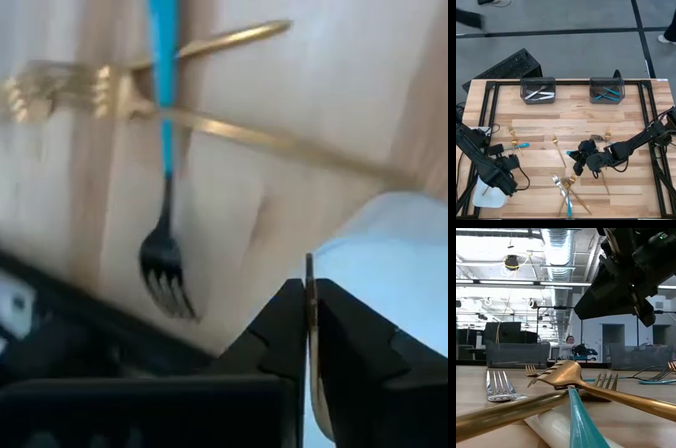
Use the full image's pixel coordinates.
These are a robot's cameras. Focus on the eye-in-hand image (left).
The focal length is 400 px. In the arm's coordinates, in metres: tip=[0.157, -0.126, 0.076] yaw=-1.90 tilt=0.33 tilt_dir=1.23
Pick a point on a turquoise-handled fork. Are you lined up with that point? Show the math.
Turquoise-handled fork: pixel (162, 255)
Where the gripper would land: (355, 210)
Error right in the image ~ -0.097 m
Error up in the image ~ -0.030 m
Image right, in the arm's axes = (cos(yaw), sin(yaw)) = (cos(-1.90), sin(-1.90)) = (-0.323, -0.946)
Image up, in the arm's axes = (-sin(yaw), cos(yaw)) = (0.946, -0.323)
Move = error right * image right + error up * image up = -0.097 * (-0.323, -0.946) + (-0.030) * (0.946, -0.323) = (0.003, 0.101) m
New position = tip + move = (0.157, -0.126) + (0.003, 0.101) = (0.160, -0.025) m
Length of the move = sqrt(0.003**2 + 0.101**2) = 0.101 m
Lined up (within 0.02 m)? 0.101 >= 0.02, so no
